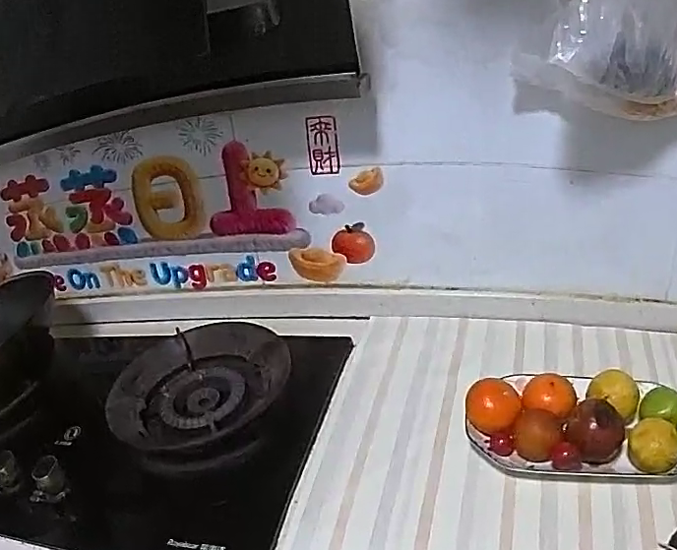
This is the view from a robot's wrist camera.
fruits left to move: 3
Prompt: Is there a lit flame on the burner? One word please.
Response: No

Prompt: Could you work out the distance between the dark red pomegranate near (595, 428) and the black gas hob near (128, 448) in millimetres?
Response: That's roughly 517 mm.

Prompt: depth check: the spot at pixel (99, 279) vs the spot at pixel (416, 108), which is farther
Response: Farther: the spot at pixel (99, 279)

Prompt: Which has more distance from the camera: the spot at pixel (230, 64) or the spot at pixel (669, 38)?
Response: I'd go with the spot at pixel (230, 64).

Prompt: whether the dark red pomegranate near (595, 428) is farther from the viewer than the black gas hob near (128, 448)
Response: No.

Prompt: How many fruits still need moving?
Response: 3 fruits

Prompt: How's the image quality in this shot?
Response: It's a bit soft and grainy, but the main objects are still recognizable.

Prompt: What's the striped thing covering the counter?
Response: It looks like a tablecloth or counter covering with pale vertical stripes.

